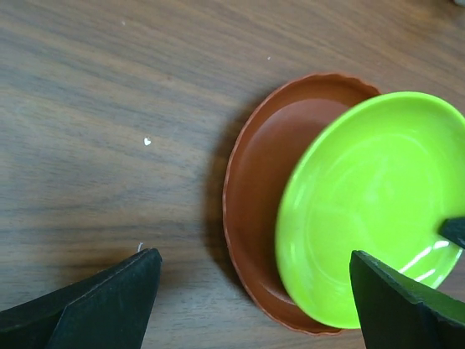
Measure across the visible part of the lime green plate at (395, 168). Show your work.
Physical size ≈ 14.7 cm
Edges: (329, 324), (426, 95)
Apparent size = √((426 - 329)² + (324 - 95)²) = 249 px
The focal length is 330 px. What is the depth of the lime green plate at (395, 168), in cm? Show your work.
Depth = focal length × physical size / apparent size = 330 × 14.7 / 249 = 19.5 cm
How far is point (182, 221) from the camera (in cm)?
18.4
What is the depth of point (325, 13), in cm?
22.7
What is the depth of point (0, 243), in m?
0.14
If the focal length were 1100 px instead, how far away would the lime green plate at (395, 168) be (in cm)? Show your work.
Depth = focal length × physical size / apparent size = 1100 × 14.7 / 249 = 64.9 cm
